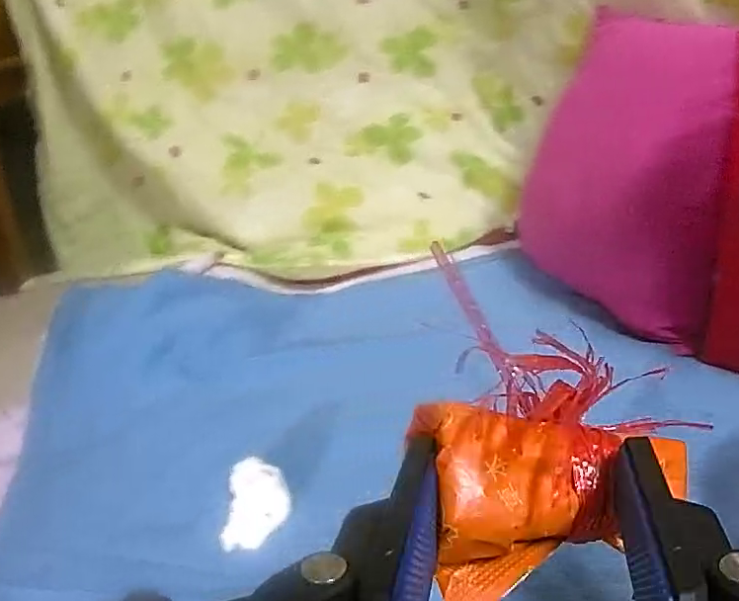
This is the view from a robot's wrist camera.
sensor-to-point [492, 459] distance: 11.3 cm
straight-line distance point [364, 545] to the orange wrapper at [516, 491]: 3.3 cm
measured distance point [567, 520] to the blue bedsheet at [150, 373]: 67.0 cm
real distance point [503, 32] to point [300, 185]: 42.1 cm
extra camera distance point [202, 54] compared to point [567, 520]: 87.9 cm
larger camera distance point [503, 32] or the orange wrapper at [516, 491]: point [503, 32]
